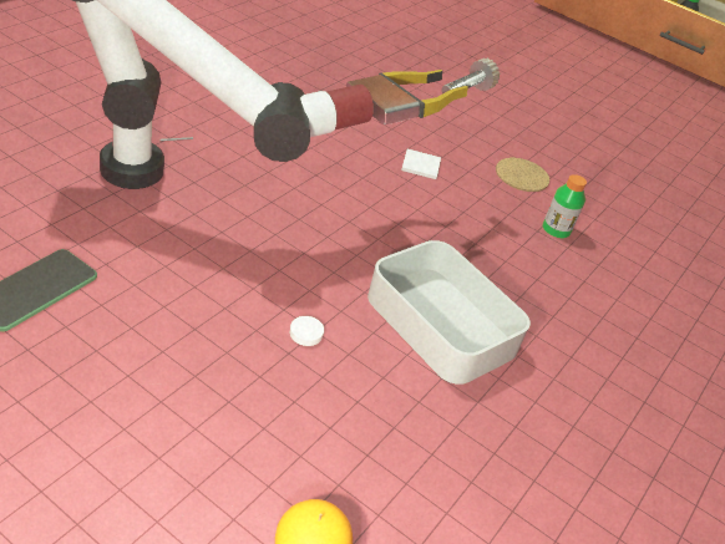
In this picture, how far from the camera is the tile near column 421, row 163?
1.51 metres
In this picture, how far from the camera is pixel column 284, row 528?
0.86 metres
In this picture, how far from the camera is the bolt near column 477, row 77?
1.29 metres
